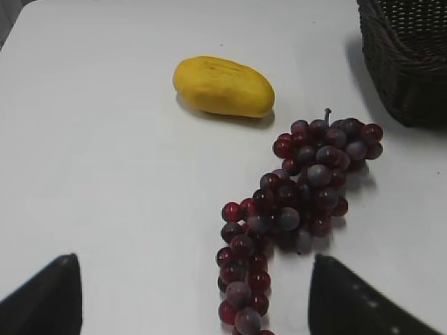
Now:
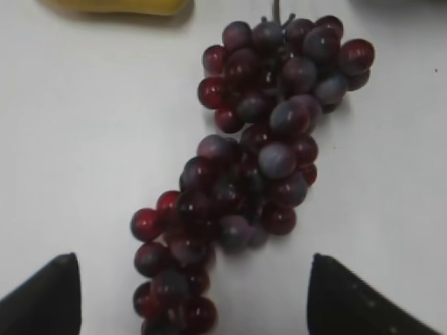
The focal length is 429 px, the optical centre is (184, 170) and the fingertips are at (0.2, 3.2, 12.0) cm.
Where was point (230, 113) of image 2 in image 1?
[292, 161]
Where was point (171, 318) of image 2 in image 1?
[241, 264]
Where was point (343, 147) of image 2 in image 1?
[369, 207]
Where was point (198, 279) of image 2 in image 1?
[260, 259]
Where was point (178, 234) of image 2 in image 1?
[252, 214]
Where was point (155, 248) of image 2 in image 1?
[235, 225]
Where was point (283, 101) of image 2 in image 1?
[324, 146]
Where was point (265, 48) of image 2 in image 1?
[317, 132]
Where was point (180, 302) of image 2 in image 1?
[248, 256]
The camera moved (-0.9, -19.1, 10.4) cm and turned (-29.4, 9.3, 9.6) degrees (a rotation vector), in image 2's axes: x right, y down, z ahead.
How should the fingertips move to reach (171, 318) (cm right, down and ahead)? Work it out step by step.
Match in image 1: (241, 264)
Lens distortion: small
Without the rotation = (241, 264) rotated by (29.4, -9.3, -9.6) degrees = (166, 34)
Disparity in y = 34 - 318 = -284 px
Pixels from centre = 34 - 170 = -136 px
Depth = (focal length × move down - pixels from centre × move ahead) / disparity = (429 × (-19.1) - (-136) × 10.4) / (-284) = (-8193.9 - (-1414.4)) / (-284) = -6779.5 / (-284) = 23.9 cm
Right of the camera = (x - centre x) × depth / focal length = (171 - 184) × 23.9 / 429 = -0.7 cm
Down from the camera = (y - centre y) × depth / focal length = (318 - 170) × 23.9 / 429 = 8.2 cm
Offset = (right, down, depth) - fingertips = (-0.7, 8.2, 23.9) - (0.2, 3.2, 12.0) = (-0.9, 5.0, 11.9) cm
Would closing now pinch that exact spot? no
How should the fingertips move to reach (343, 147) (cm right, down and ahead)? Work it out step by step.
Match in image 1: (369, 207)
Lens distortion: small
Without the rotation = (369, 207) rotated by (29.4, -9.3, -9.6) degrees = (290, -49)
Disparity in y = -49 - 147 = -196 px
Pixels from centre = -49 - 170 = -219 px
Depth = (focal length × move down - pixels from centre × move ahead) / disparity = (429 × (-19.1) - (-219) × 10.4) / (-196) = (-8193.9 - (-2277.6)) / (-196) = -5916.3 / (-196) = 30.2 cm
Right of the camera = (x - centre x) × depth / focal length = (343 - 184) × 30.2 / 429 = 11.2 cm
Down from the camera = (y - centre y) × depth / focal length = (147 - 170) × 30.2 / 429 = -1.6 cm
Offset = (right, down, depth) - fingertips = (11.2, -1.6, 30.2) - (0.2, 3.2, 12.0) = (11.0, -4.8, 18.2) cm
Would closing now pinch that exact spot? no
